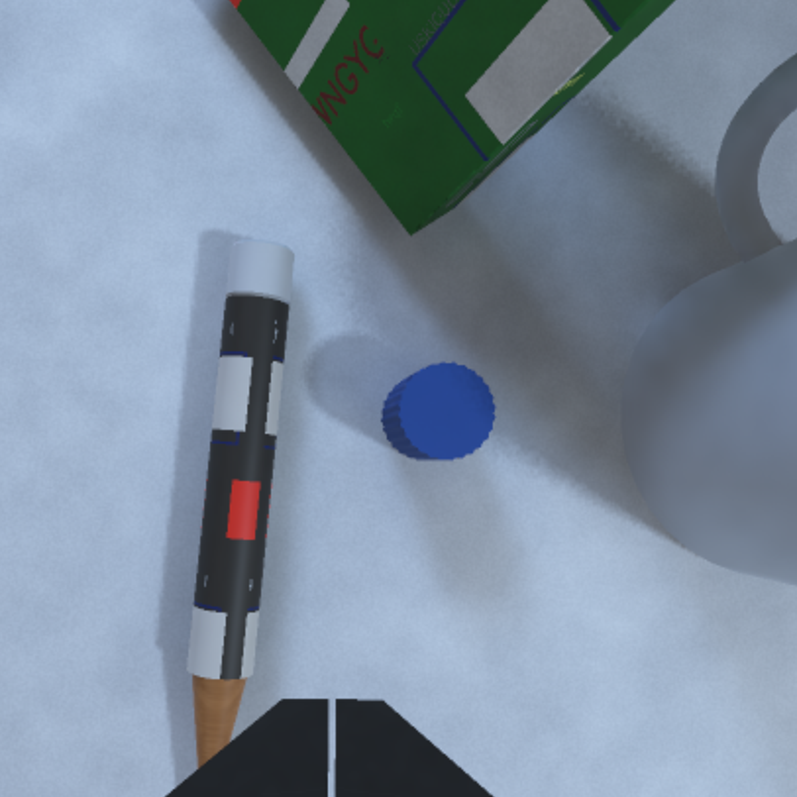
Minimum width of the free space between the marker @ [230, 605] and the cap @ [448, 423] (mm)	28
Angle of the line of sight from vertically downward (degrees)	11
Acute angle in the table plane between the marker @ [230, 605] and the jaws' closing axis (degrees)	85
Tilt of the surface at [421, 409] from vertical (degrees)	90
